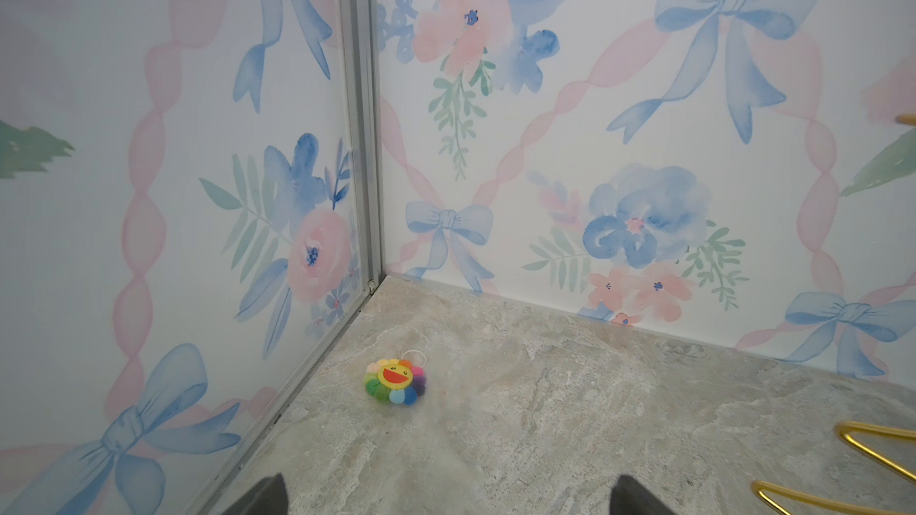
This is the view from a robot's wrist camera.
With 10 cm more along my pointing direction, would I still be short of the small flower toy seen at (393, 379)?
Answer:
Yes.
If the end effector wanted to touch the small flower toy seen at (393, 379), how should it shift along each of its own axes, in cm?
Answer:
left 5.7, down 15.5 and forward 24.1
